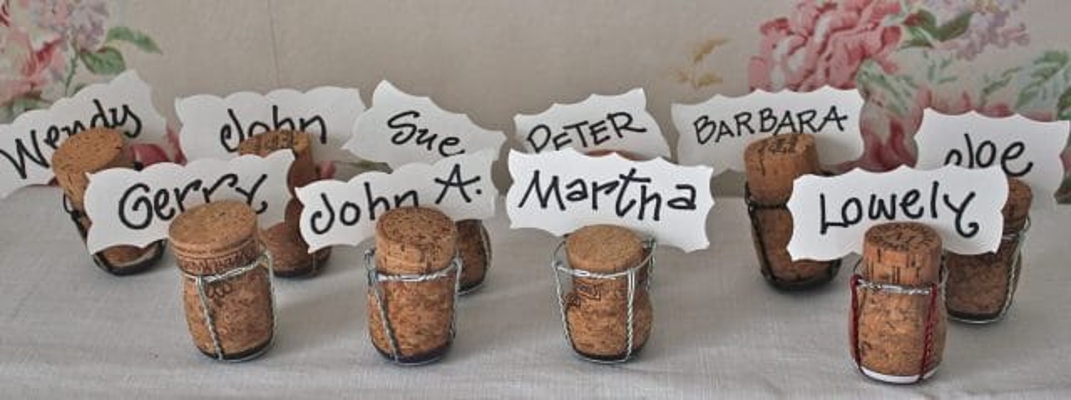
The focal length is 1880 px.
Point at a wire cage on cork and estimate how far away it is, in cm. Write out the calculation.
Location: (623, 313)
Endpoints: (563, 240), (638, 352)
Size in the image = sqrt((638 - 563)^2 + (352 - 240)^2) = 135 px
Real size: about 4.5 cm
Distance from the camera = focal length * real size / size in the image = 1880 * 4.5 / 135 = 62.7 cm
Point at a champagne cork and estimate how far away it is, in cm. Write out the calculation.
Location: (223, 298)
Endpoints: (208, 203), (240, 358)
Size in the image = sqrt((240 - 208)^2 + (358 - 203)^2) = 158 px
Real size: about 5.3 cm
Distance from the camera = focal length * real size / size in the image = 1880 * 5.3 / 158 = 63.1 cm
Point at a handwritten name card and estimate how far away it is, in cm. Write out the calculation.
Location: (896, 201)
Endpoints: (792, 215), (1004, 200)
Size in the image = sqrt((1004 - 792)^2 + (215 - 200)^2) = 213 px
Real size: about 6.9 cm
Distance from the camera = focal length * real size / size in the image = 1880 * 6.9 / 213 = 60.9 cm
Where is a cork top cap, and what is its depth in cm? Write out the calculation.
Location: (213, 228)
Endpoints: (168, 236), (255, 220)
Size in the image = sqrt((255 - 168)^2 + (236 - 220)^2) = 88 px
Real size: about 2.9 cm
Distance from the camera = focal length * real size / size in the image = 1880 * 2.9 / 88 = 62.0 cm
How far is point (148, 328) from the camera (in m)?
0.659
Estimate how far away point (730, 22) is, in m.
0.723
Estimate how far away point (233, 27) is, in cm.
74.2
